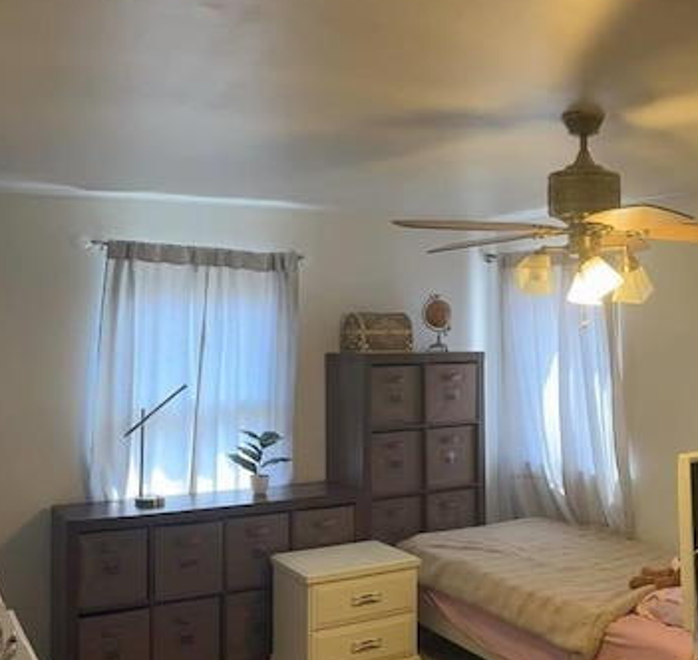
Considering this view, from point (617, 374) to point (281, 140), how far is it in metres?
2.34

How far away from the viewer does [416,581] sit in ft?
14.0

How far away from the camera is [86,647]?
3.96m

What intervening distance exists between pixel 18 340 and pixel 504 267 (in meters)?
2.72

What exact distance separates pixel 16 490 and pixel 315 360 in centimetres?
165

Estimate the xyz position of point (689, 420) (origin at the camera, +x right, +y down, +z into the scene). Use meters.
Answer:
(1.64, 0.44, 4.21)

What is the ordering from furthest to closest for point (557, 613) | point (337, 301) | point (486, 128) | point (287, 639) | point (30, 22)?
point (337, 301), point (287, 639), point (557, 613), point (486, 128), point (30, 22)

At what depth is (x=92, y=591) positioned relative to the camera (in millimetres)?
3978

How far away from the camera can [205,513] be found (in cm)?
421

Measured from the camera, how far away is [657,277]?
436 cm

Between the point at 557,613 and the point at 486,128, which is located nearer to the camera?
the point at 486,128

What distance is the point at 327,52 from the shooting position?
215 centimetres

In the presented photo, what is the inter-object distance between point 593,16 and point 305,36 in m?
0.64

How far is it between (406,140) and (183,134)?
75 cm

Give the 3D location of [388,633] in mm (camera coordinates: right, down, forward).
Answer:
(189, 1405, 4154)

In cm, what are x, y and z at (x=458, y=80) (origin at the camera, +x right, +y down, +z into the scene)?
(29, -66, 235)

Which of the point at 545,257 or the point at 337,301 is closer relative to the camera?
the point at 545,257

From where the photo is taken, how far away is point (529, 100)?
2.52 metres

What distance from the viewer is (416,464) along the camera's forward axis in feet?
15.9

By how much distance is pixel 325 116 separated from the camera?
2.76m

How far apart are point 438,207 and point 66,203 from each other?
1875 millimetres

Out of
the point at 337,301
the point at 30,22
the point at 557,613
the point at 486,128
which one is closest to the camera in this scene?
the point at 30,22

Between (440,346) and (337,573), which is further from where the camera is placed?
(440,346)
